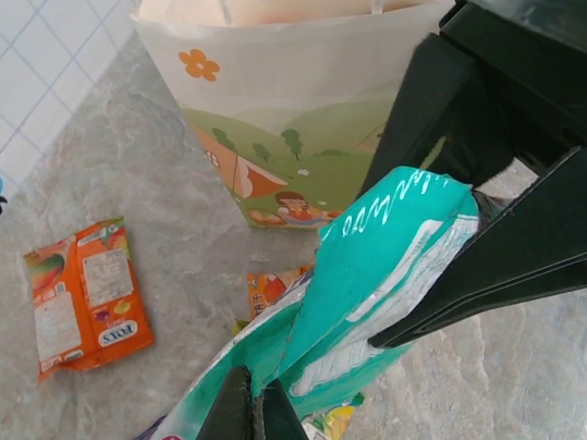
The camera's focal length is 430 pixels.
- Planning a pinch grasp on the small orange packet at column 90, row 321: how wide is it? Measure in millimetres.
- 124 millimetres
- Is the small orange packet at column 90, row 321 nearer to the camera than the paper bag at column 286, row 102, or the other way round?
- the paper bag
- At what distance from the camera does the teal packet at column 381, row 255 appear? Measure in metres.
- 0.09 metres
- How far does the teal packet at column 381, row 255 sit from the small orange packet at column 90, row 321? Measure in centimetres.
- 43 centimetres
